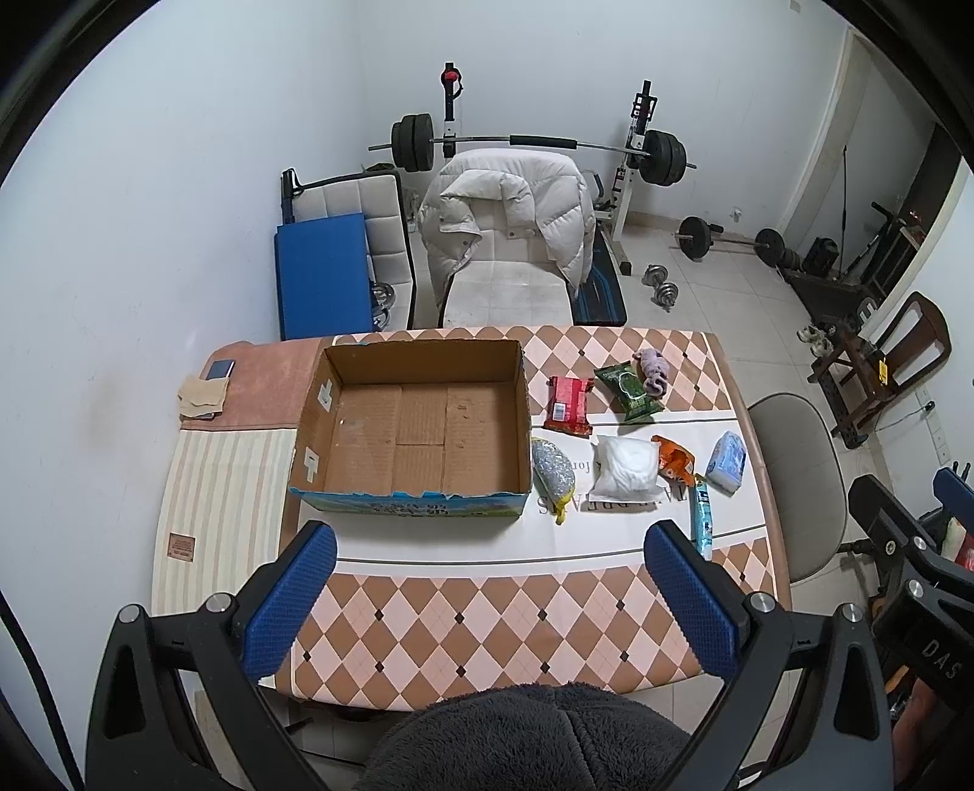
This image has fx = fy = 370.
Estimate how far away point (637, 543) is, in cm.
52.7
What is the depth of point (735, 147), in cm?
156.5
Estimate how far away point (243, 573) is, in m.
0.483
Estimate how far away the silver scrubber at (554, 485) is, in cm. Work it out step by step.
Real size: about 12.7 cm
Endpoints: (552, 442), (557, 524)
Size in the image = sqrt((557 - 552)^2 + (524 - 442)^2) = 82 px
Depth = focal length * real size / size in the image = 370 * 12.7 / 82 = 57.3 cm
